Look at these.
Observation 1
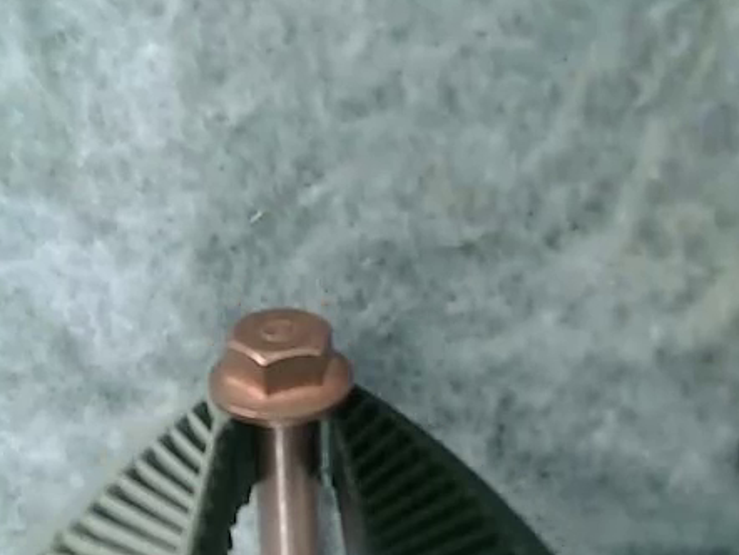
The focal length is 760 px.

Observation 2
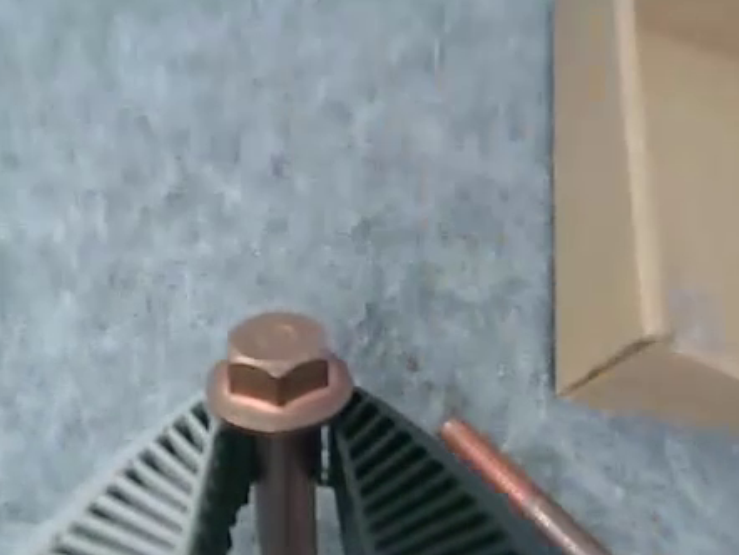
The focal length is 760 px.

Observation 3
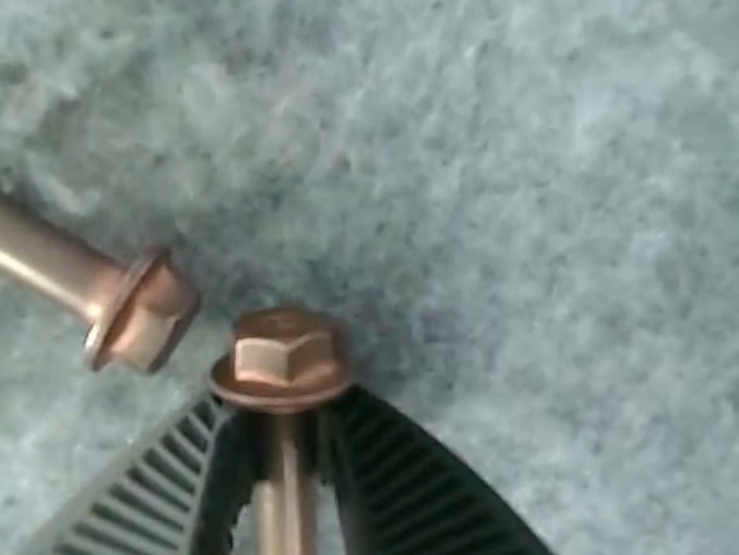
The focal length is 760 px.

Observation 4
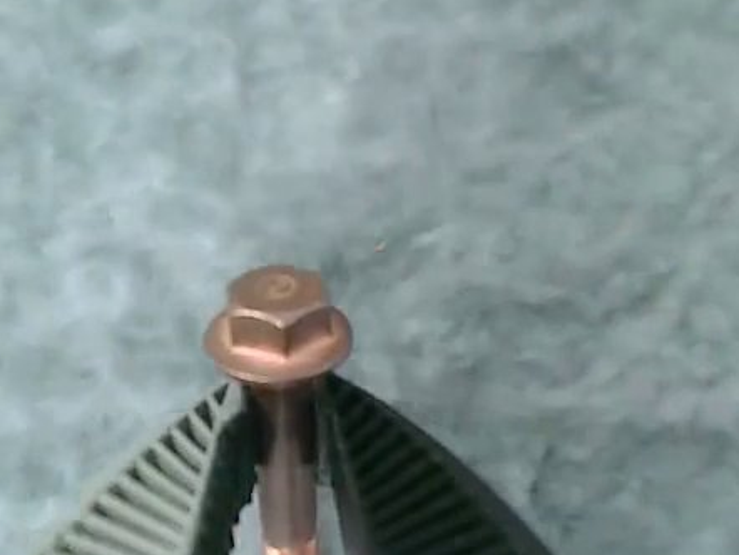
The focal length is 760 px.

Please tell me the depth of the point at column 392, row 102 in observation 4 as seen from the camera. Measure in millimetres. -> The camera is 142 mm from the point at column 392, row 102 in observation 4.
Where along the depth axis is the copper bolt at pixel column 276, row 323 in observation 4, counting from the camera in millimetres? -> It's 105 mm away.
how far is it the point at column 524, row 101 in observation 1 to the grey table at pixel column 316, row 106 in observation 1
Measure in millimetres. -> My estimate is 31 mm.
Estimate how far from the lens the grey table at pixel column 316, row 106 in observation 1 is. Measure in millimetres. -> It's 114 mm away.
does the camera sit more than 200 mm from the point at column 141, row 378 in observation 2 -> no
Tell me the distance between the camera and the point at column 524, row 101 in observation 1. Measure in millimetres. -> The camera is 116 mm from the point at column 524, row 101 in observation 1.
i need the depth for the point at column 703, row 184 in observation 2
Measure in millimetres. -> Approximately 247 mm.
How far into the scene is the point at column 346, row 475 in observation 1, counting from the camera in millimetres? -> That's 106 mm.
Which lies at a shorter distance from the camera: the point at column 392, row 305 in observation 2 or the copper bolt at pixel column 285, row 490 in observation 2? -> Should be the copper bolt at pixel column 285, row 490 in observation 2.
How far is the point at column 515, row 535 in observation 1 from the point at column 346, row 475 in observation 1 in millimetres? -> Looks like 25 mm.
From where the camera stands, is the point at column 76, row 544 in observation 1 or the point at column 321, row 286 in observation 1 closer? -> It looks like the point at column 76, row 544 in observation 1 is nearer.
